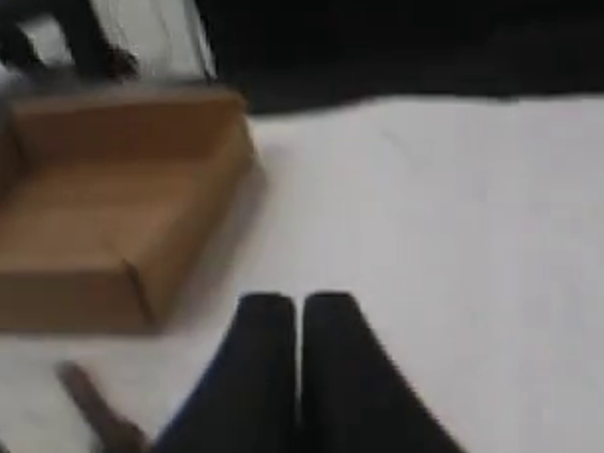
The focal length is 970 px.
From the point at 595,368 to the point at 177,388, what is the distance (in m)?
0.168

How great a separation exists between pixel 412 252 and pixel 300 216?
69 mm

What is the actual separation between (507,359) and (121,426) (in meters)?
0.152

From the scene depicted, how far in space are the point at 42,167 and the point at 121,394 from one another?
0.220 m

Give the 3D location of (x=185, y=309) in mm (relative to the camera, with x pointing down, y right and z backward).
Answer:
(38, -54, -457)

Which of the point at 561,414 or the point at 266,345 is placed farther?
the point at 561,414

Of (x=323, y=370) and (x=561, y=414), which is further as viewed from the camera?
(x=561, y=414)

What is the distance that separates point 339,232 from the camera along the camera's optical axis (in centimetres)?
47.7

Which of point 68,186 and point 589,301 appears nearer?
point 589,301

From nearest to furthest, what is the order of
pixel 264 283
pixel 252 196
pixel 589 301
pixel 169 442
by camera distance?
pixel 169 442 < pixel 589 301 < pixel 264 283 < pixel 252 196

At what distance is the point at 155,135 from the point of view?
56.6 centimetres

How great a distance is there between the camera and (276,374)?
0.097m

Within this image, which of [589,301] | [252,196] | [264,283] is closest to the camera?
[589,301]

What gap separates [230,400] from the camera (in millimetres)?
92

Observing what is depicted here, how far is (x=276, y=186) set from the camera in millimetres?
525

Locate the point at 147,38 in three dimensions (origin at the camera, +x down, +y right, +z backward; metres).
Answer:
(-0.411, -0.340, -2.089)

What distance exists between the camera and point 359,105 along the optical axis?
57.8 centimetres

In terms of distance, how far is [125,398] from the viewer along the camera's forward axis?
1.377ft

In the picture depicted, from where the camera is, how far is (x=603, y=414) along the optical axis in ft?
1.171

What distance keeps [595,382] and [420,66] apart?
28.4 centimetres

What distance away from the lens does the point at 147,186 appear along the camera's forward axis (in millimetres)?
550

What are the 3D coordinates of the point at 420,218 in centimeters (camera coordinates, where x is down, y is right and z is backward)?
(-0.4, 5.8, -47.3)

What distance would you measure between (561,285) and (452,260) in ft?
0.166
